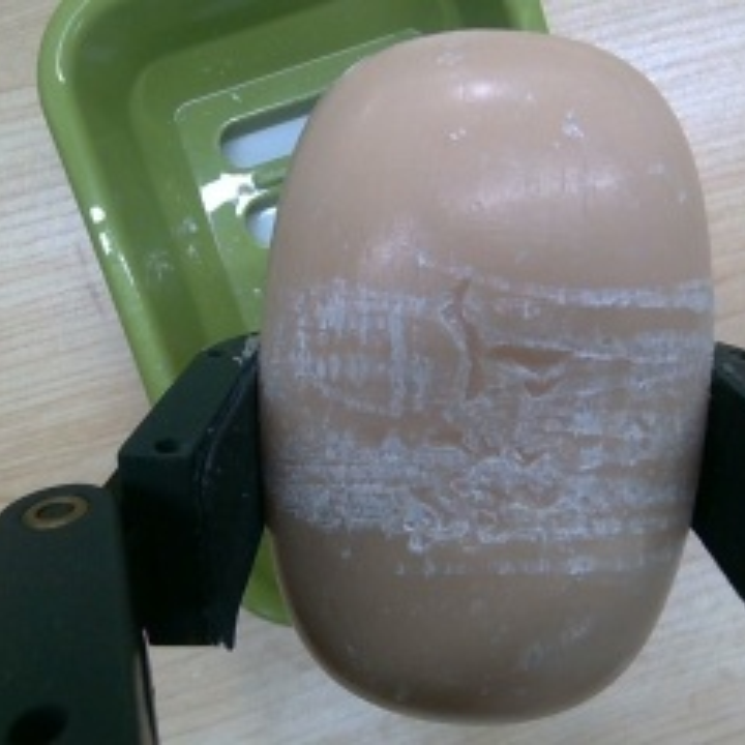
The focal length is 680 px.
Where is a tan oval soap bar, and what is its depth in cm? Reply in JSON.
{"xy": [488, 346], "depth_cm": 6.9}
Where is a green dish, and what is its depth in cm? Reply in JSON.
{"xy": [181, 85], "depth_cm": 14.3}
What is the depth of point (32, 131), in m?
0.154
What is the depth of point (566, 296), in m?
0.068
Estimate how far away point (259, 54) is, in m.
0.144
